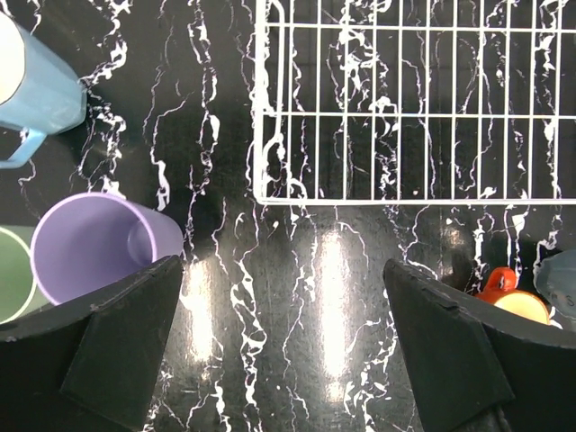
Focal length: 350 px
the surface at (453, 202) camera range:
35.6 centimeters
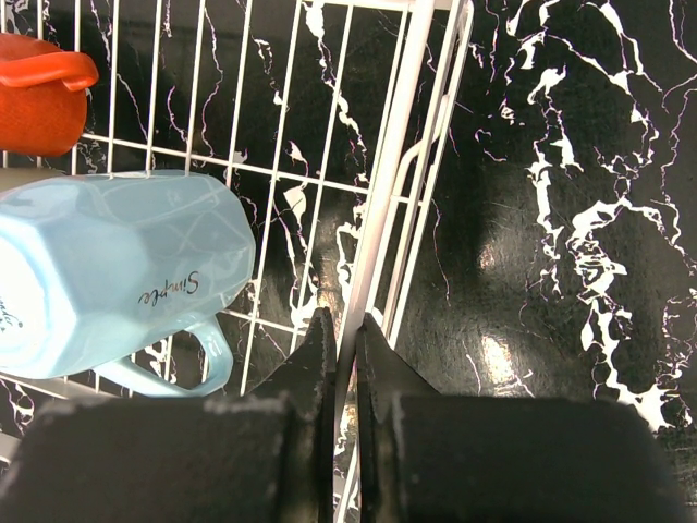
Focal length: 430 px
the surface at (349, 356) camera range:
12.4 centimeters
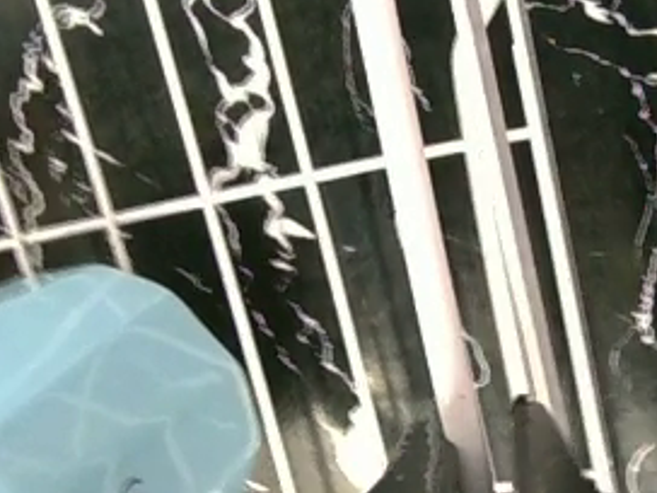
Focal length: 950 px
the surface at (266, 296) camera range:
28.4 centimeters
